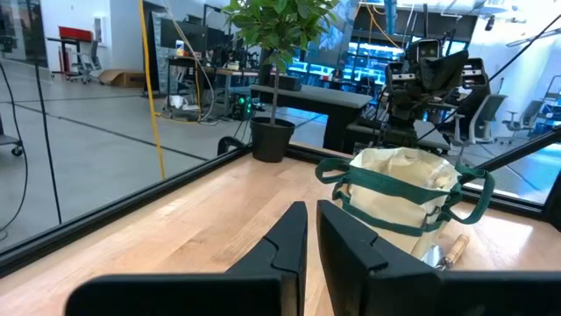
Robot, is the gardening bag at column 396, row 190 under 0.5 meters from your finger tips?
[a] No [b] Yes
b
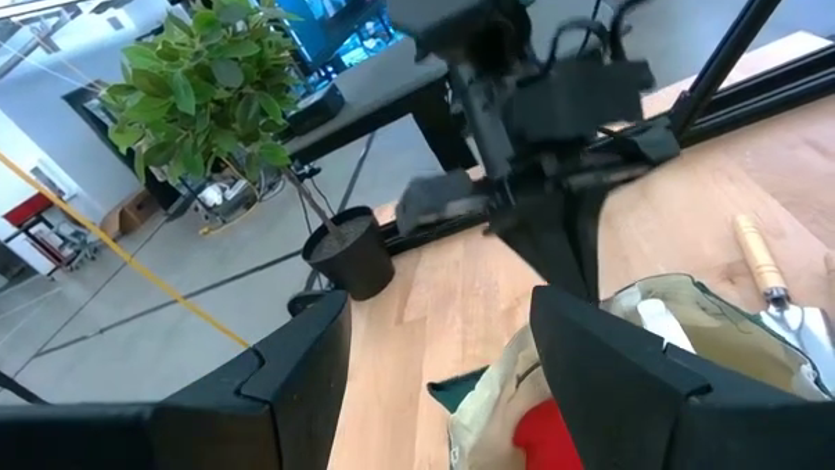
Robot, is the shiny trowel at column 799, row 323 under 0.7 meters from your finger tips?
[a] Yes [b] No
a
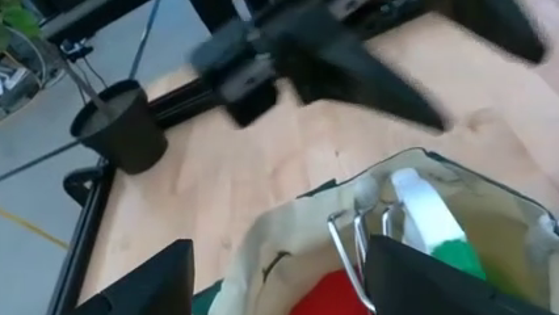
Robot, is the gardening bag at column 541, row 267 under 0.3 meters from your finger tips?
[a] Yes [b] No
a
